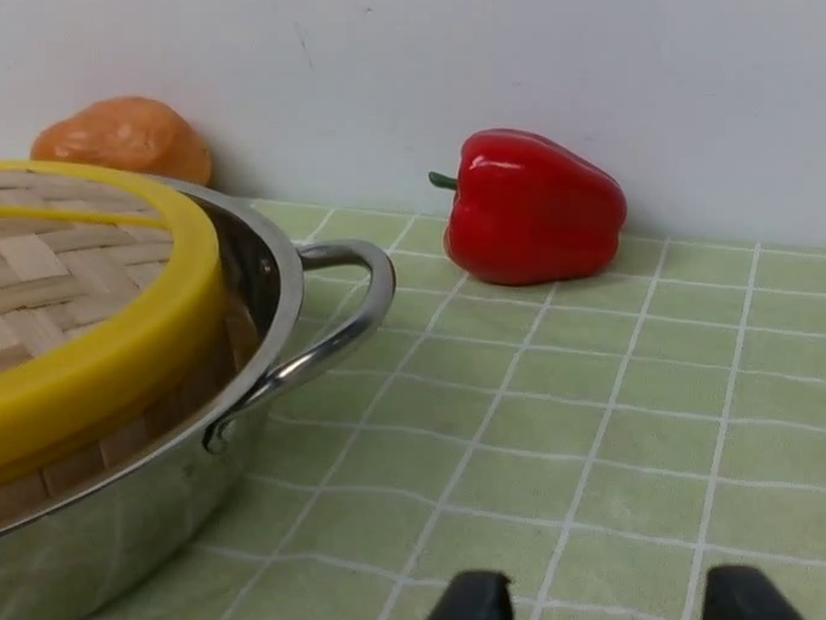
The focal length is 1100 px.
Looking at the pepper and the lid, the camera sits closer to the lid.
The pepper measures 9 cm across.
